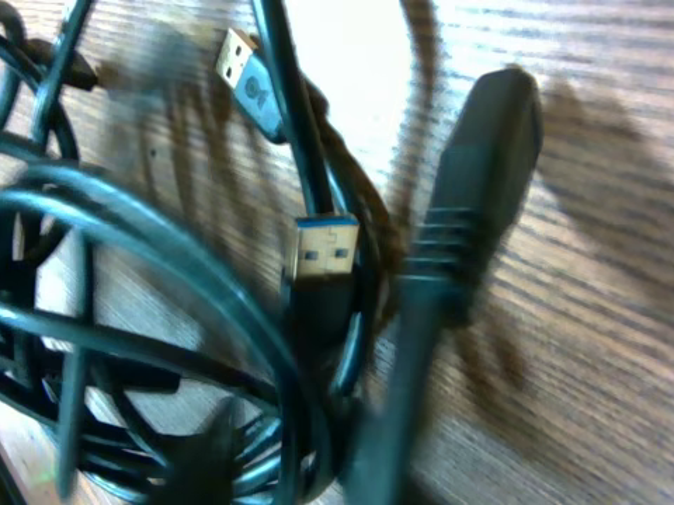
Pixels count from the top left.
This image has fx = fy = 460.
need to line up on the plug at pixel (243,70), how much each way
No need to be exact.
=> Left 1 cm, up 6 cm
